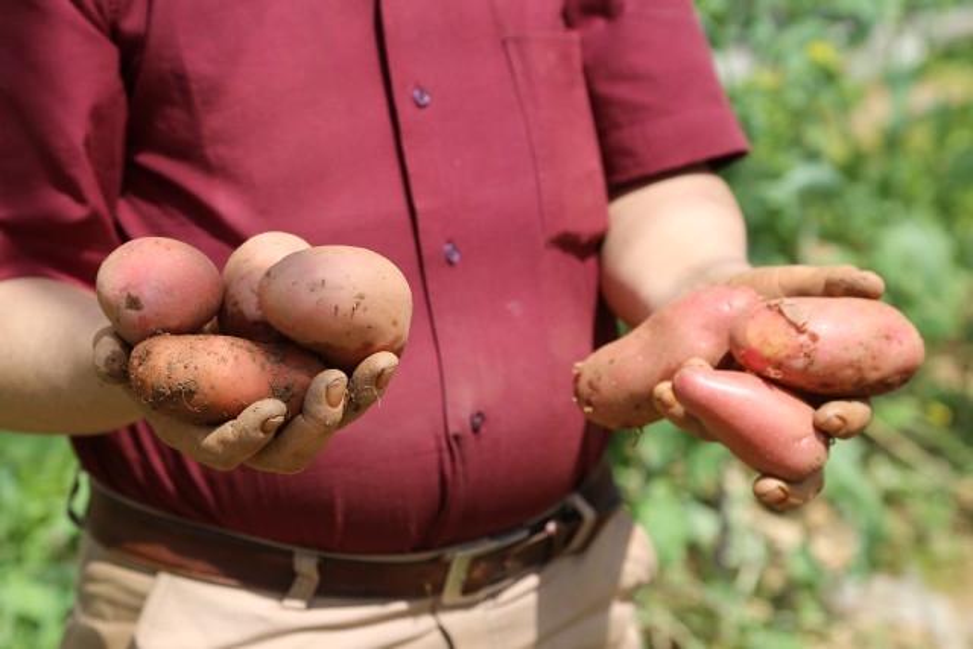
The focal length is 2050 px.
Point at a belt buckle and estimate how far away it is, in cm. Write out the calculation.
Position in the image: (464, 563)
Endpoints: (441, 602), (516, 529)
Apparent size = sqrt((516 - 441)**2 + (602 - 529)**2) = 105 px
Real size ~ 6.3 cm
Depth = focal length * real size / apparent size = 2050 * 6.3 / 105 = 123.0 cm
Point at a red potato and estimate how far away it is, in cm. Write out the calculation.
Position in the image: (219, 376)
Endpoints: (129, 376), (326, 368)
Apparent size = sqrt((326 - 129)**2 + (376 - 368)**2) = 197 px
Real size ~ 9.7 cm
Depth = focal length * real size / apparent size = 2050 * 9.7 / 197 = 100.9 cm
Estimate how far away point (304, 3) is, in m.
1.181
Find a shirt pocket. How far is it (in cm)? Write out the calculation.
Position in the image: (561, 137)
Endpoints: (540, 34), (584, 254)
Apparent size = sqrt((584 - 540)**2 + (254 - 34)**2) = 224 px
Real size ~ 13.8 cm
Depth = focal length * real size / apparent size = 2050 * 13.8 / 224 = 126.3 cm
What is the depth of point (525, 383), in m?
1.227
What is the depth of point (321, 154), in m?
1.183
